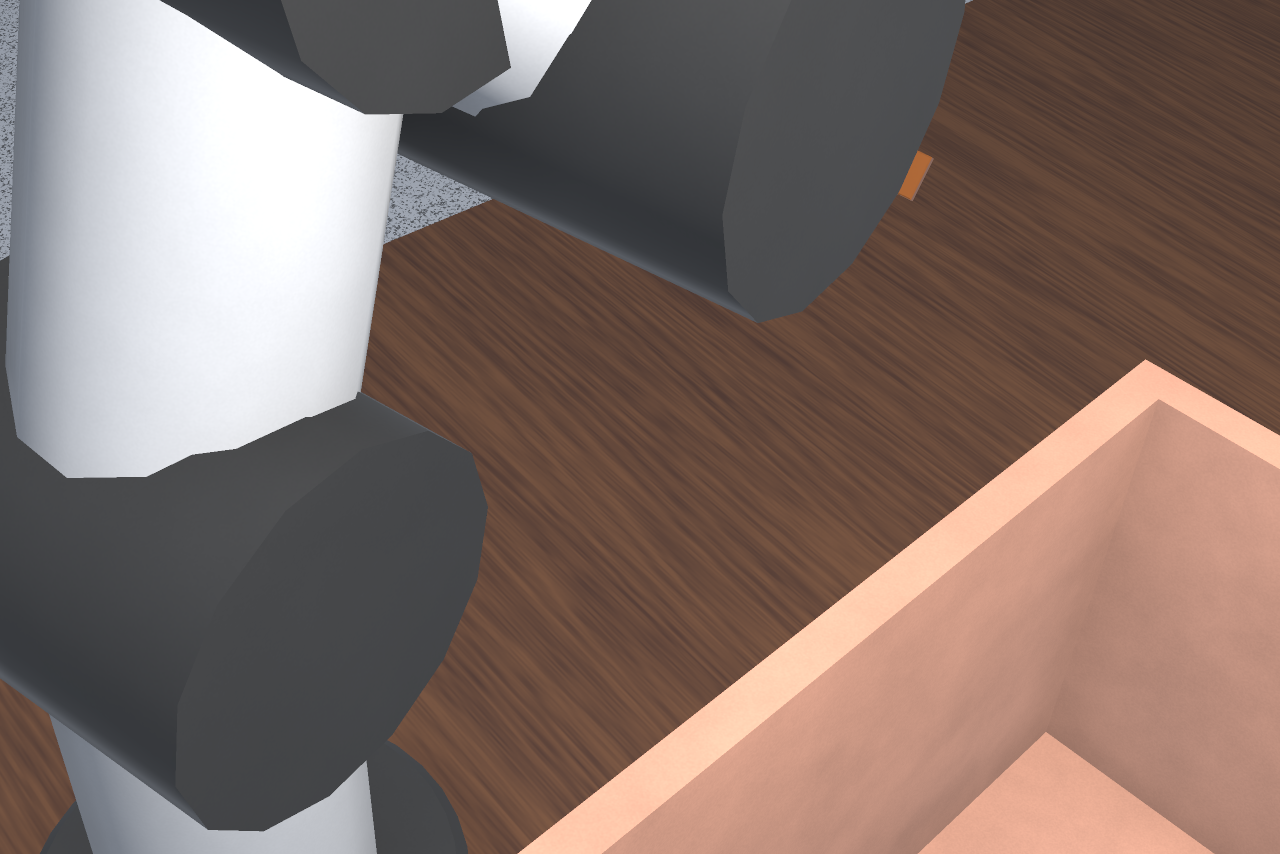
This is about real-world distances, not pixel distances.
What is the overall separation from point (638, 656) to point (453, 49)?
357 mm

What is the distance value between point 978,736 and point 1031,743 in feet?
0.215

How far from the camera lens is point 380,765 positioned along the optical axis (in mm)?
566

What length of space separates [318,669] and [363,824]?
0.400ft

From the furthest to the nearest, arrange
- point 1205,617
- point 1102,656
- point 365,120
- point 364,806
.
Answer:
point 1102,656
point 1205,617
point 364,806
point 365,120

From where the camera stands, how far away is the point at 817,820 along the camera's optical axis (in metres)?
0.489

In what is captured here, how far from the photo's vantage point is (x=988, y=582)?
489 mm

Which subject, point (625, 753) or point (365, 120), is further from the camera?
point (625, 753)

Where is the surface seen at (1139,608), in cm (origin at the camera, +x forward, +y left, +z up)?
(56.3, -16.7, -6.1)

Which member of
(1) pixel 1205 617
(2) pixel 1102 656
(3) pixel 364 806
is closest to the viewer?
(3) pixel 364 806

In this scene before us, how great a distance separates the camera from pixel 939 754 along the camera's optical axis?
54.3cm

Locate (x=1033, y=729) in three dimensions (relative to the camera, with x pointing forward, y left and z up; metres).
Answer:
(0.613, -0.144, -0.110)

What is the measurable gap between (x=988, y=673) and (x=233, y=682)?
0.262m

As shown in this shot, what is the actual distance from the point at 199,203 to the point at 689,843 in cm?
20.1

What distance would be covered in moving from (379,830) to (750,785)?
0.164m

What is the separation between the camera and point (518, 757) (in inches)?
24.14

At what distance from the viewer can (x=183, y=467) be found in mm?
366

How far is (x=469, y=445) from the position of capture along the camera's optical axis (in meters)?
0.733

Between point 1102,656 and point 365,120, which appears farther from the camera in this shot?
point 1102,656

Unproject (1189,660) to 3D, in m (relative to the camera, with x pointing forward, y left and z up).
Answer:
(0.557, -0.182, -0.077)

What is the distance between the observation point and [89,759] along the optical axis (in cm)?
43.0

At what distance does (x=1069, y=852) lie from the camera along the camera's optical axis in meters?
0.590

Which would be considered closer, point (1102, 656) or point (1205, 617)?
point (1205, 617)
